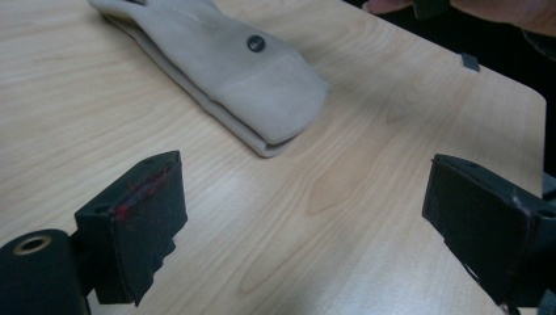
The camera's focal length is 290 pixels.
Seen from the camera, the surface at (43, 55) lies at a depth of 21.8 cm.
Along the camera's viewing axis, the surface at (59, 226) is 13.4 cm out.
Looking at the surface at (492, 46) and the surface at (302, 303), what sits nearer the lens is the surface at (302, 303).
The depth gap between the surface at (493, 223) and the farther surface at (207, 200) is 9.2 cm.
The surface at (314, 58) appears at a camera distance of 30.2 cm.
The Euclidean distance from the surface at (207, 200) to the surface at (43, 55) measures 18.4 cm.
